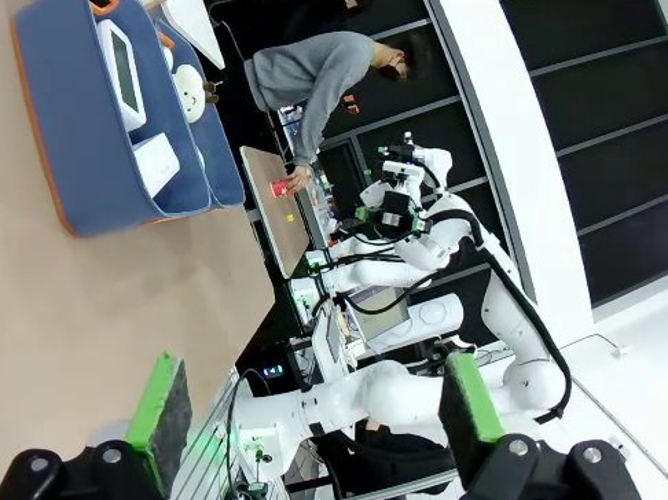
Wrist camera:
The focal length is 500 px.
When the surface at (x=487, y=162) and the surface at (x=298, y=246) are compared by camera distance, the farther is the surface at (x=487, y=162).
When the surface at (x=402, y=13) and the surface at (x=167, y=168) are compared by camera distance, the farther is the surface at (x=402, y=13).
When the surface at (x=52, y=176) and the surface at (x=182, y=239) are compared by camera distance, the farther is the surface at (x=182, y=239).
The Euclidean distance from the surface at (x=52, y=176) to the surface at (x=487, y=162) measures 4.34 m.
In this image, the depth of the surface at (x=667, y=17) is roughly 3.86 m.
